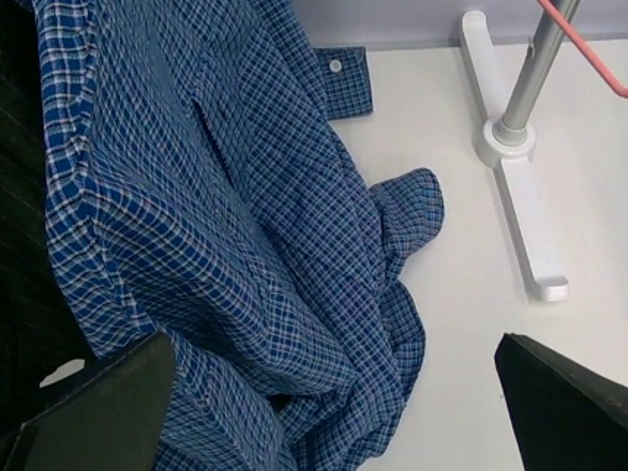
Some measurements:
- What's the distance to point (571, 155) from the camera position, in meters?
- Around 0.603 meters.
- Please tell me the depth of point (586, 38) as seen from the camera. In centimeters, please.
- The camera is 70.5 centimeters from point (586, 38).
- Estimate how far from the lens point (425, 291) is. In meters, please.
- It's about 0.529 meters away.
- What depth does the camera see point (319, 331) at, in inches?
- 13.3 inches.
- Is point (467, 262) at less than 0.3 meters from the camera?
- no
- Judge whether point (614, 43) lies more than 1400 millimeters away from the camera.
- no
